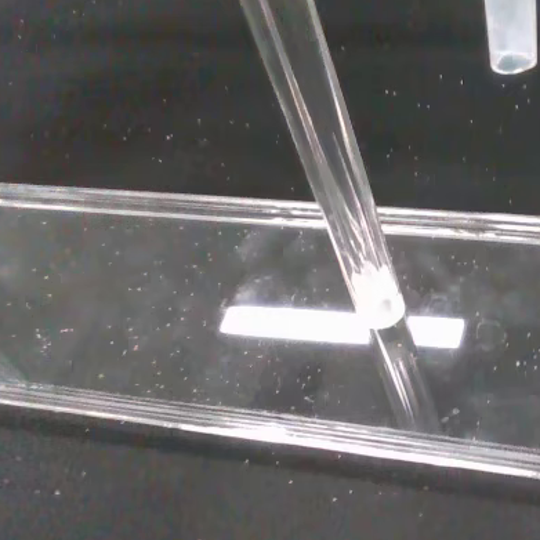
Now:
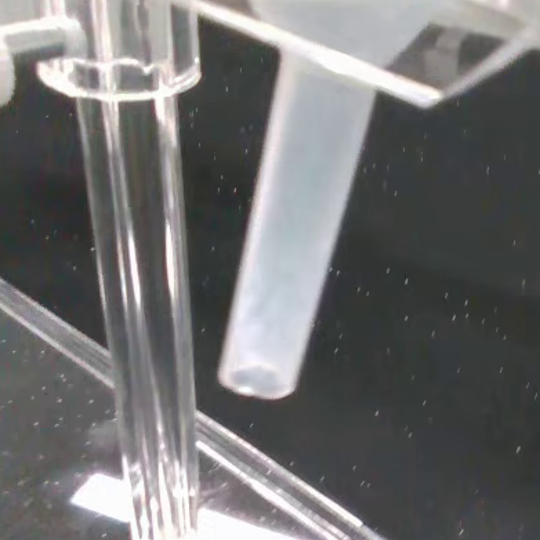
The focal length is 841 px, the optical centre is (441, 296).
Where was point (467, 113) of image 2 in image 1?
out of view
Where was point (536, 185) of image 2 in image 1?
out of view
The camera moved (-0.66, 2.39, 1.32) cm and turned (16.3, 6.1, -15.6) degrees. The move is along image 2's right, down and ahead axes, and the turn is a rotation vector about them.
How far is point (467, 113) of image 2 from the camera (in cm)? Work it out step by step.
Match in image 1: out of view, so can't triangulate
Depth by eye ≈ 53.3 cm
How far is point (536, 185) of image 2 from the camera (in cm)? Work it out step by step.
Match in image 1: out of view, so can't triangulate
Depth by eye ≈ 46.2 cm
